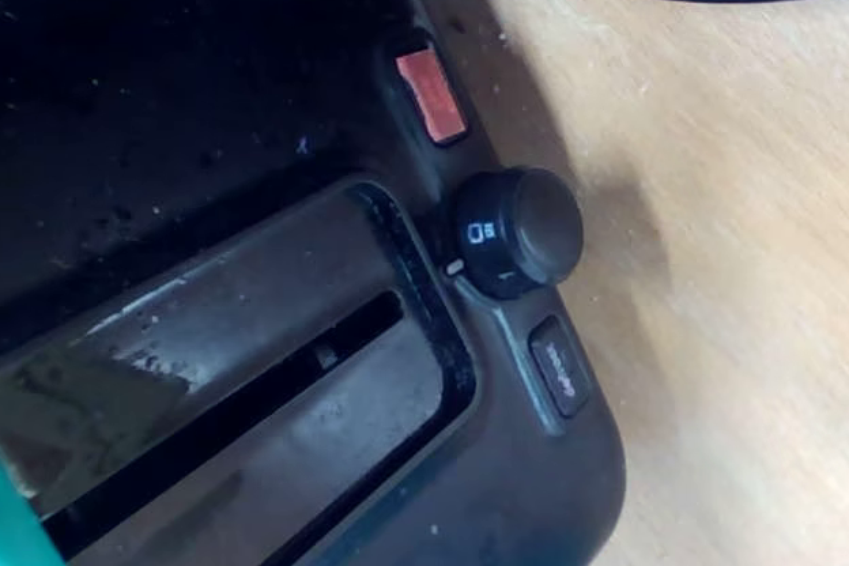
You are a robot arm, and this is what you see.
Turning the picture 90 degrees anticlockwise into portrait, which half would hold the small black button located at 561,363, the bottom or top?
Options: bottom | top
top

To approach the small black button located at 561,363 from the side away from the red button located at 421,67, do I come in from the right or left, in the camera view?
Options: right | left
right

